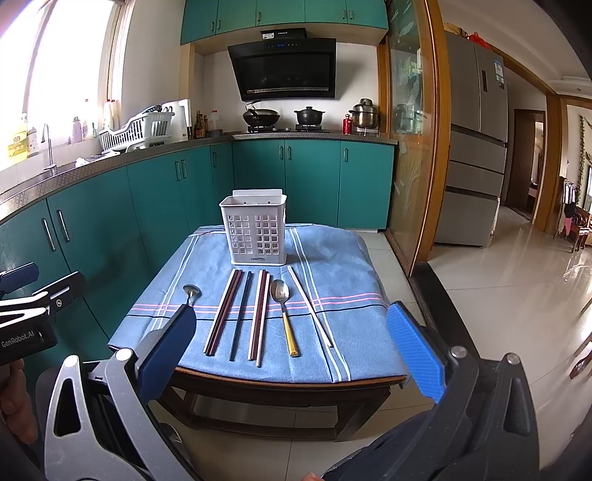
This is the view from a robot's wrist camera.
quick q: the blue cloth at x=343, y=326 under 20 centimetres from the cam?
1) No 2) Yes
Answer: 1
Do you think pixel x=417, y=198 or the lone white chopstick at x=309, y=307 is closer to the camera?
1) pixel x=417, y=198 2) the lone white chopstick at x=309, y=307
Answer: 2
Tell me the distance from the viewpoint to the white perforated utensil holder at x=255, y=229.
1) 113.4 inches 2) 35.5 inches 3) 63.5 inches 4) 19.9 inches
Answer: 4
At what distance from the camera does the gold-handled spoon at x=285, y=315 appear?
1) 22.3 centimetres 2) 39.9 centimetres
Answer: 2
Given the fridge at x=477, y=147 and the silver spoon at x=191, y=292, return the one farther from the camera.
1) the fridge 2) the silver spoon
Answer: 1
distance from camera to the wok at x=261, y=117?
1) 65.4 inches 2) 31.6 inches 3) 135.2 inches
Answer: 1
